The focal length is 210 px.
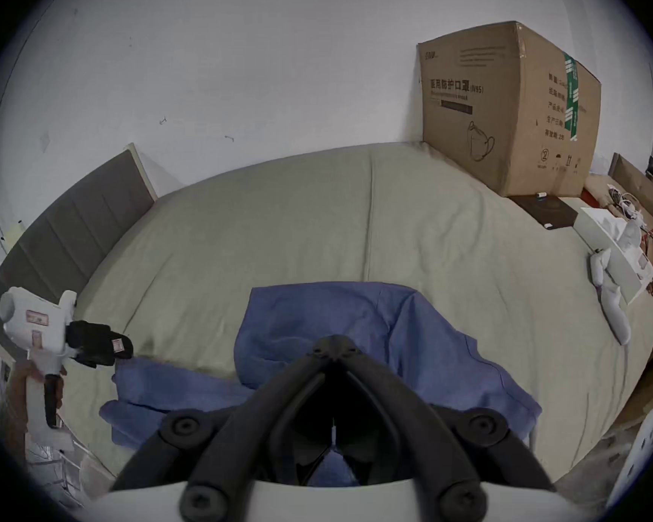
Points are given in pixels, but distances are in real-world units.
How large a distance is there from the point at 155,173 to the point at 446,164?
56.46 inches

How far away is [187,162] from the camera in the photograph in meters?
0.895

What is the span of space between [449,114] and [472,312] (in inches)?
29.44

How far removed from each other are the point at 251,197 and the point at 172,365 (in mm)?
522

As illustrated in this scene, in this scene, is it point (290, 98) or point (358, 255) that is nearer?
point (358, 255)

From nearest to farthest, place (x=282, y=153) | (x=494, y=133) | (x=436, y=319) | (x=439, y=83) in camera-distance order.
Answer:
1. (x=436, y=319)
2. (x=494, y=133)
3. (x=439, y=83)
4. (x=282, y=153)

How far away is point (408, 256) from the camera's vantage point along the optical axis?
0.346m

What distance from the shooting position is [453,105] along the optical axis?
0.542 meters

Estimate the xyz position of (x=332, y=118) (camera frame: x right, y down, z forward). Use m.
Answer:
(0.025, -0.636, 0.823)

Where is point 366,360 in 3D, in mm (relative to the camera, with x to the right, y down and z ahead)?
(16, 42, 82)

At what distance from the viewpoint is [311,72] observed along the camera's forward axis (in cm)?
67.2

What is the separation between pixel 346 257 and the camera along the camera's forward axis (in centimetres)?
36.8

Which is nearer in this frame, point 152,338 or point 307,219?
point 152,338

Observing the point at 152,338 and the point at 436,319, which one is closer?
the point at 436,319

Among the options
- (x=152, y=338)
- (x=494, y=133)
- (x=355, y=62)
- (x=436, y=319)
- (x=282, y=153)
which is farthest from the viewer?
(x=282, y=153)

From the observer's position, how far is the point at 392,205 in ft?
1.537

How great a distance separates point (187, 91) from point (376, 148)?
3.077 feet

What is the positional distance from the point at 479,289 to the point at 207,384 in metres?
0.413

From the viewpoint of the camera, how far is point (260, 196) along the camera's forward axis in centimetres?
62.3

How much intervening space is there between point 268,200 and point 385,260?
0.401m

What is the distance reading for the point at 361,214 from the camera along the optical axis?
1.500 feet

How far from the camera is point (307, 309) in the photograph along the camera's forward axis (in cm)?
30.5

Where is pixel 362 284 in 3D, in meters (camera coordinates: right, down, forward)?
(0.053, 0.035, 0.319)
